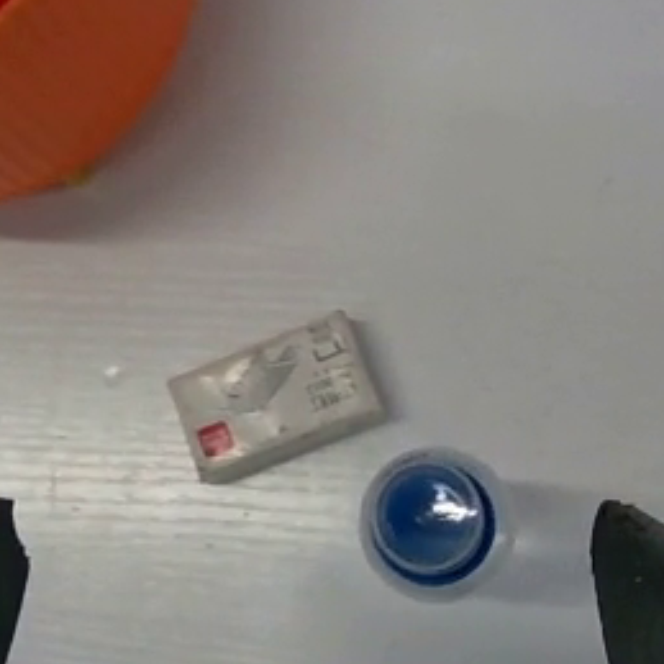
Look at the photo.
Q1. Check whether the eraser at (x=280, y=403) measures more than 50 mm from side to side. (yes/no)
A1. no

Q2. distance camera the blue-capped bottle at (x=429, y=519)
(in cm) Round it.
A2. about 16 cm

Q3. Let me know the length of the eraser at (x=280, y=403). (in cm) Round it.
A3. about 5 cm

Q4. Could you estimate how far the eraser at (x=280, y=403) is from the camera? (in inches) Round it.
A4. about 11 in

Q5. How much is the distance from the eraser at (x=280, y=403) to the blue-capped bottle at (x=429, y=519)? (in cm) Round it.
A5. about 12 cm

